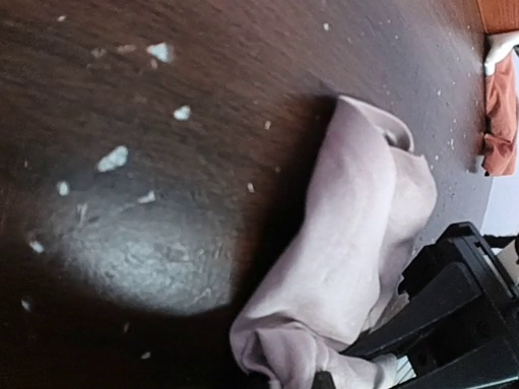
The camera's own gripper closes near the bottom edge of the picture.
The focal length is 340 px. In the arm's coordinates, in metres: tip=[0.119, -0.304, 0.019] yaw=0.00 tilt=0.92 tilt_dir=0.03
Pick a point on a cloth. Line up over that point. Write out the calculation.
Cloth: at (330, 287)
Spot straight below the gripper: (258, 367)
Error right in the image ≈ 0.021 m
Error up in the image ≈ 0.025 m
Image right, in the arm's axes = (cos(yaw), sin(yaw)) = (cos(0.00), sin(0.00)) = (1.000, 0.000)
Image up, in the arm's axes = (-sin(yaw), cos(yaw)) = (0.000, 1.000)
Move = error right × image right + error up × image up = 0.021 × (1.000, 0.000) + 0.025 × (0.000, 1.000) = (0.021, 0.025) m
Target = tip + move = (0.119, -0.304) + (0.021, 0.025) = (0.140, -0.279) m
Distance to move = √(0.021² + 0.025²) = 0.033 m
Already lined up (within 0.02 m)? 0.033 ≥ 0.02, so no
